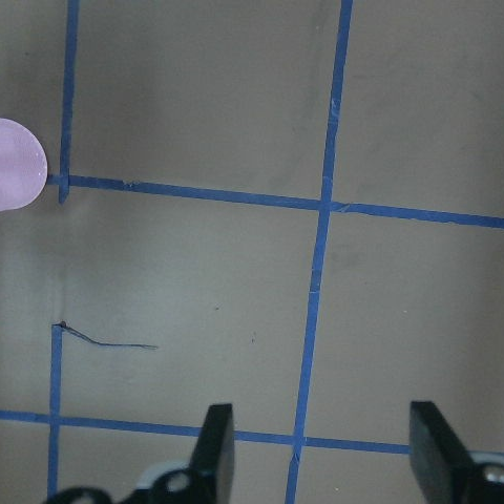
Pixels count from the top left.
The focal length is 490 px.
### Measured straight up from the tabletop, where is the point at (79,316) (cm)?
Its height is 0.0 centimeters.

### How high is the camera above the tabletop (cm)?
It's 46.6 centimeters up.

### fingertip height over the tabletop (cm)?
The drop is 31.6 centimeters.

